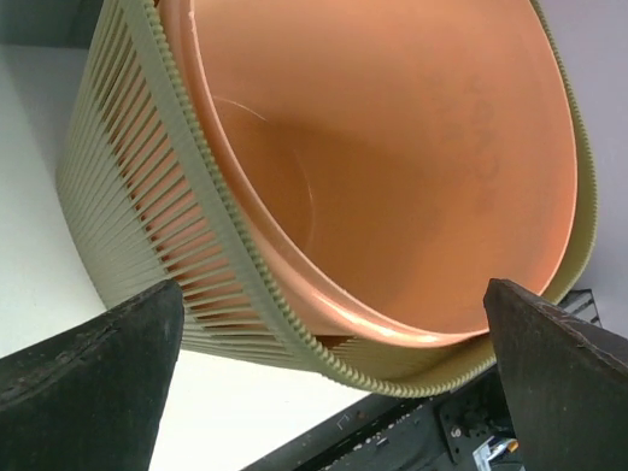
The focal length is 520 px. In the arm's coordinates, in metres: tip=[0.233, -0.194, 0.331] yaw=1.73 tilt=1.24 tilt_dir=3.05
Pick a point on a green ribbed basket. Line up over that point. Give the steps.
Green ribbed basket: at (133, 106)
Going straight down, the gripper lands at: (286, 301)
Offset right in the image ≈ -0.042 m
Offset up in the image ≈ 0.083 m
Image right, in the arm's axes = (cos(yaw), sin(yaw)) = (cos(1.73), sin(1.73)) = (-0.159, 0.987)
Image up, in the arm's axes = (-sin(yaw), cos(yaw)) = (-0.987, -0.159)
Move = offset right × image right + offset up × image up = -0.042 × (-0.159, 0.987) + 0.083 × (-0.987, -0.159) = (-0.075, -0.055) m
Target = tip + move = (0.233, -0.194) + (-0.075, -0.055) = (0.158, -0.249) m
Distance to move = √((-0.075)² + (-0.055)²) = 0.093 m
Lined up before the move (within 0.02 m)? 0.093 ≥ 0.02, so no
